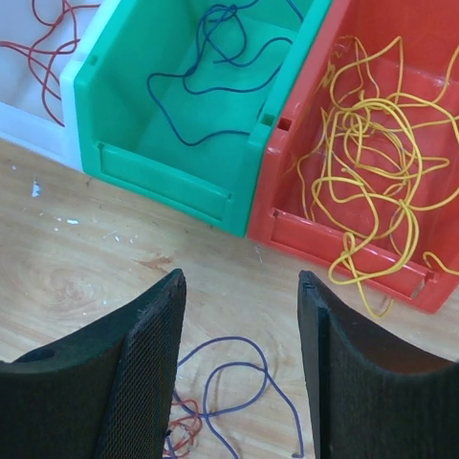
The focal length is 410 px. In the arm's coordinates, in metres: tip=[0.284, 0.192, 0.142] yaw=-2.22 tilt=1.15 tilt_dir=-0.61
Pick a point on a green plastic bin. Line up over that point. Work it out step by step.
Green plastic bin: pixel (154, 29)
Where the gripper would land: (269, 310)
Offset right in the picture ≈ -0.072 m
Offset up in the picture ≈ 0.180 m
Picture right, in the arm's axes = (cos(yaw), sin(yaw)) = (cos(-2.22), sin(-2.22)) = (-0.605, -0.797)
Picture up, in the arm's axes = (-sin(yaw), cos(yaw)) = (0.797, -0.605)
Move = offset right × picture right + offset up × picture up = -0.072 × (-0.605, -0.797) + 0.180 × (0.797, -0.605) = (0.187, -0.052) m
Target = tip + move = (0.284, 0.192) + (0.187, -0.052) = (0.471, 0.140) m
Length of the move = √(0.187² + (-0.052)²) = 0.194 m
Lined up to begin with (within 0.02 m)? 0.194 ≥ 0.02, so no
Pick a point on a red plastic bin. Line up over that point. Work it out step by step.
Red plastic bin: pixel (433, 23)
Where the gripper would land: (269, 310)
Offset right in the picture ≈ 0.108 m
Offset up in the picture ≈ 0.171 m
Picture right, in the arm's axes = (cos(yaw), sin(yaw)) = (cos(-2.22), sin(-2.22)) = (-0.605, -0.797)
Picture up, in the arm's axes = (-sin(yaw), cos(yaw)) = (0.797, -0.605)
Move = offset right × picture right + offset up × picture up = 0.108 × (-0.605, -0.797) + 0.171 × (0.797, -0.605) = (0.071, -0.190) m
Target = tip + move = (0.284, 0.192) + (0.071, -0.190) = (0.355, 0.002) m
Length of the move = √(0.071² + (-0.190)²) = 0.203 m
Lined up to begin with (within 0.02 m)? 0.203 ≥ 0.02, so no
